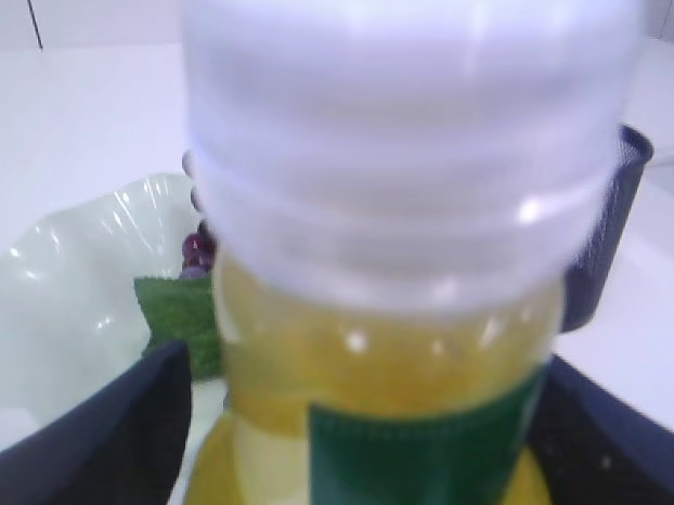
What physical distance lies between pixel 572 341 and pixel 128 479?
26.4cm

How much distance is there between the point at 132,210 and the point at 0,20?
0.649 metres

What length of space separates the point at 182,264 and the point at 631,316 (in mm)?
260

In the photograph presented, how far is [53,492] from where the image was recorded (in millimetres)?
67

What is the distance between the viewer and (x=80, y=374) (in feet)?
0.875

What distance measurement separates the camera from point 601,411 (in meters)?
0.088

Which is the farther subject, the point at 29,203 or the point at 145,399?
the point at 29,203

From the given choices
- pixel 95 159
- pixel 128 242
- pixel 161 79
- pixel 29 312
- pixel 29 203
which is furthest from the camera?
pixel 161 79

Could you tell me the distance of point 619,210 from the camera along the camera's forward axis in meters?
0.272

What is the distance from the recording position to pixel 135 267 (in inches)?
12.47

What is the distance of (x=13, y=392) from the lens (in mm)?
254

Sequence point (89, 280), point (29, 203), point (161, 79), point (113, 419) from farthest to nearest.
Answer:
point (161, 79), point (29, 203), point (89, 280), point (113, 419)

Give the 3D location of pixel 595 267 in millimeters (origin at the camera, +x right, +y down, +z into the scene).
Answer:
(142, 8, 295)

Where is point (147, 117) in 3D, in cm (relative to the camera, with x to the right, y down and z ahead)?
(-19.7, -14.0, 55.4)

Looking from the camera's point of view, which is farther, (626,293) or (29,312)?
(626,293)

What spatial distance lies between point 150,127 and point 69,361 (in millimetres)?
321

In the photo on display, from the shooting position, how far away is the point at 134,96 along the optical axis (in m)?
0.607

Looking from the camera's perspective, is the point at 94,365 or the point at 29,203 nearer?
the point at 94,365

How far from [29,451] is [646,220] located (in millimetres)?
431

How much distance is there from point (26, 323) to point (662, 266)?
1.238ft

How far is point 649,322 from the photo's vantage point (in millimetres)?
310

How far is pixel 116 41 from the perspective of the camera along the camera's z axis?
31.94 inches

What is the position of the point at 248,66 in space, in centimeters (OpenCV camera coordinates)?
(-6.2, -13.0, 37.0)
